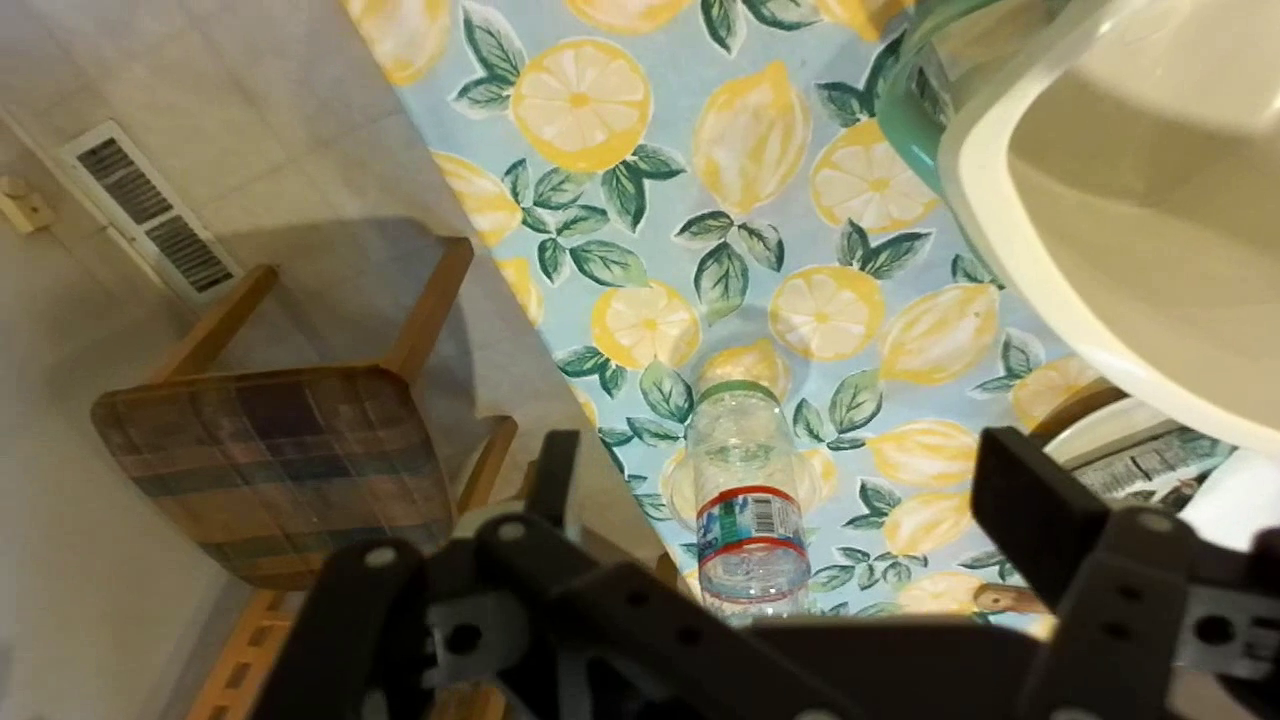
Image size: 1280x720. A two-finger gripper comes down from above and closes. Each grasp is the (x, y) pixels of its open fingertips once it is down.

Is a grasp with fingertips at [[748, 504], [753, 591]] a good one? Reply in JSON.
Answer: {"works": true}

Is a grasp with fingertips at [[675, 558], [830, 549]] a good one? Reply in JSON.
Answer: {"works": true}

